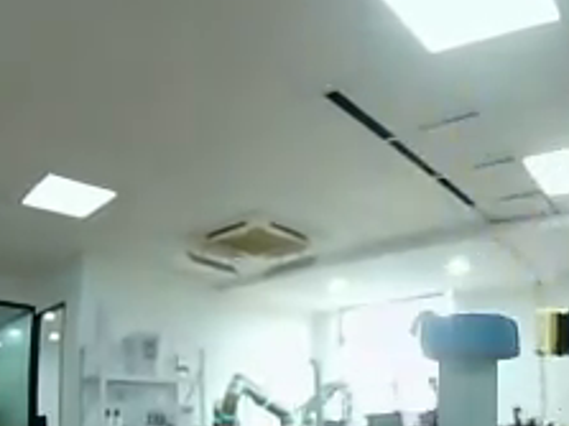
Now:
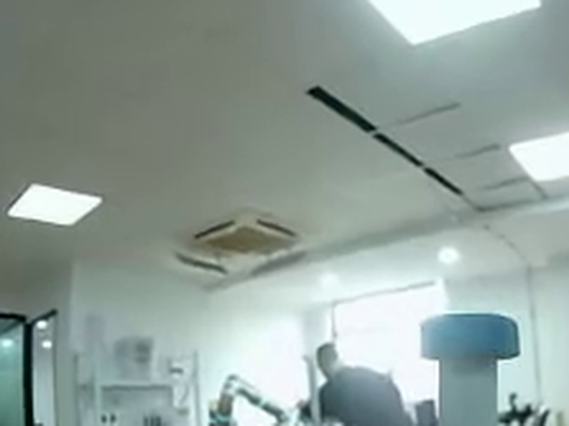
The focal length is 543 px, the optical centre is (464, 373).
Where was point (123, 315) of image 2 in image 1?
[132, 310]
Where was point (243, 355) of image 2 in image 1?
[250, 356]
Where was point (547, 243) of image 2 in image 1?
[557, 258]
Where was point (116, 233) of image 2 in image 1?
[128, 228]
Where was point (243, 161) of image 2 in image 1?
[258, 162]
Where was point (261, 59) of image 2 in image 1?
[281, 61]
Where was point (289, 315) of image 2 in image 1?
[297, 318]
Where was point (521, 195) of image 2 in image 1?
[534, 208]
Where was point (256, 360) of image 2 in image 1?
[262, 362]
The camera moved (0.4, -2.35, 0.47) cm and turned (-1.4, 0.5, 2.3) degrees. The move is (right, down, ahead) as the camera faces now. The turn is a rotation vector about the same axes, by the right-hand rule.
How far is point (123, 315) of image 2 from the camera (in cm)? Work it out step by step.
In image 1: (132, 310)
Lens distortion: too large to triangulate
Depth by eye ~ 428.8 cm
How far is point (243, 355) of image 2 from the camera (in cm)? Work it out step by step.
In image 1: (250, 356)
Lens distortion: too large to triangulate
Depth by eye ~ 555.3 cm
